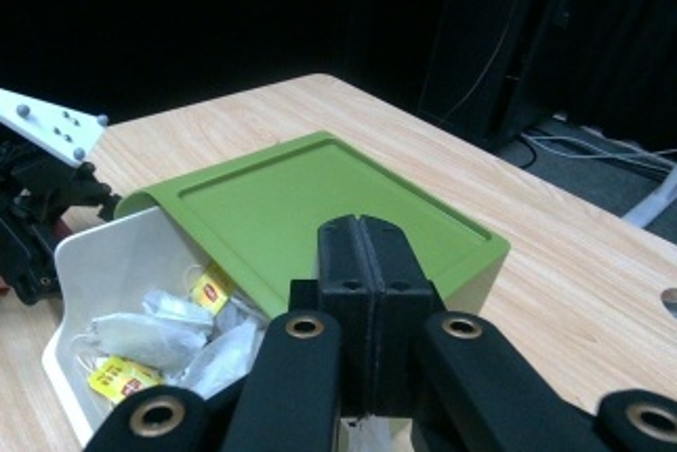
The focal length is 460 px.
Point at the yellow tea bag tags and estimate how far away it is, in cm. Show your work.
Pixel: (120, 375)
Edge pixels: (93, 389), (145, 365)
Apparent size = sqrt((145 - 93)^2 + (389 - 365)^2) = 57 px
Real size ≈ 3.1 cm
Depth = focal length * real size / apparent size = 460 * 3.1 / 57 = 25.0 cm
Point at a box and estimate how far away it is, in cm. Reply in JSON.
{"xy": [91, 268], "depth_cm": 22.7}
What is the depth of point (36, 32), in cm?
87.3
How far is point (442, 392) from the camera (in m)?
0.066
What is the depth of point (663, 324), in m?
0.359
